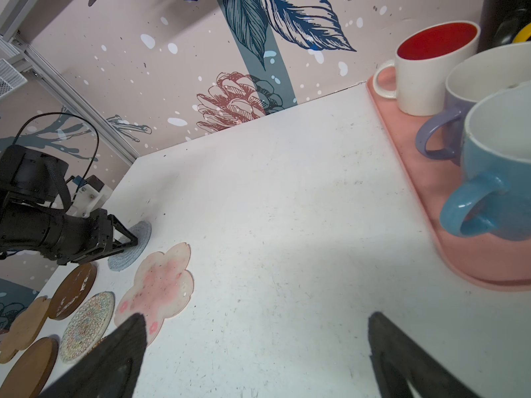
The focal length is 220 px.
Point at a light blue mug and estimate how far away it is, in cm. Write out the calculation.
Location: (513, 199)
Endpoints: (508, 89), (508, 239)
Apparent span = 239 - 89 = 150 px
Physical span: about 11.6 cm
Depth = focal length * physical span / apparent span = 220 * 11.6 / 150 = 17.0 cm
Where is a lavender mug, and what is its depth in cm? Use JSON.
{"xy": [495, 69], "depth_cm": 22.5}
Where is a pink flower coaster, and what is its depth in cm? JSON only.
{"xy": [159, 293], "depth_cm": 35.3}
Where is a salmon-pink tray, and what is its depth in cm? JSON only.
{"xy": [500, 264], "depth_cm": 19.1}
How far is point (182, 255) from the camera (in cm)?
38.2
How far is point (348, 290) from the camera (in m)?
0.24
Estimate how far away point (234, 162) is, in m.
0.48
